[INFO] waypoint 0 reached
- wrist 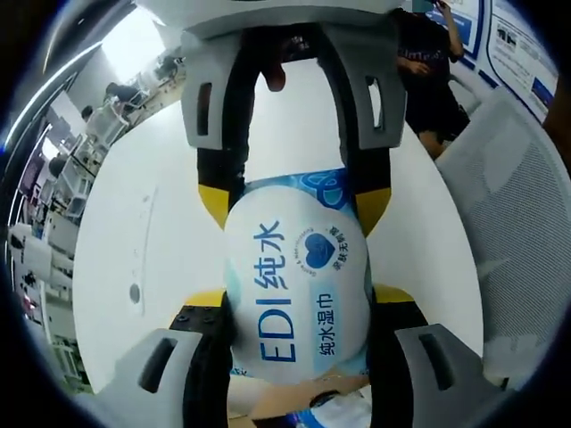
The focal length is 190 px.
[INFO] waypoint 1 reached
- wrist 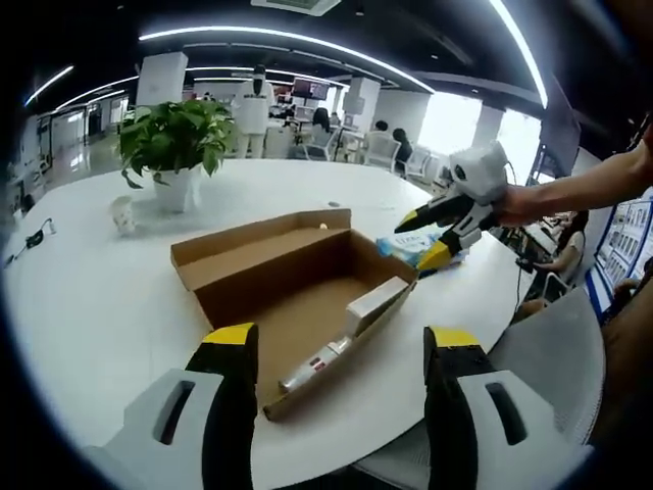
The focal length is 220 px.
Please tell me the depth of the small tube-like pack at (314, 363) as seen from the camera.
226 mm

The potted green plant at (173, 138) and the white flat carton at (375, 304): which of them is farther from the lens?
The potted green plant

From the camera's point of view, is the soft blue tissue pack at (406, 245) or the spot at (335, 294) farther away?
The soft blue tissue pack at (406, 245)

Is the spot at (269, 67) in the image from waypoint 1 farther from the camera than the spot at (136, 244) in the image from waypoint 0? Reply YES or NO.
YES

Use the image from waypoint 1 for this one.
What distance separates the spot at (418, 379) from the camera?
250 mm

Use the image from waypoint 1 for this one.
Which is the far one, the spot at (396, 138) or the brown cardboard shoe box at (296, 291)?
The spot at (396, 138)

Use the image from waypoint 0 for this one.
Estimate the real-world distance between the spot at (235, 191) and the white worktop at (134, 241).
375 mm

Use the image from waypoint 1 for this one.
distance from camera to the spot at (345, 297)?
367 mm

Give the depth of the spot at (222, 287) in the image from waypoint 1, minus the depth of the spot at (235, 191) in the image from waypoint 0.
134 mm

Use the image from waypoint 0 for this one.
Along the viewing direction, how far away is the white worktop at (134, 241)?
294 mm

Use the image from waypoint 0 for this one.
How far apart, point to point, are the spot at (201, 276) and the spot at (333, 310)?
235 mm

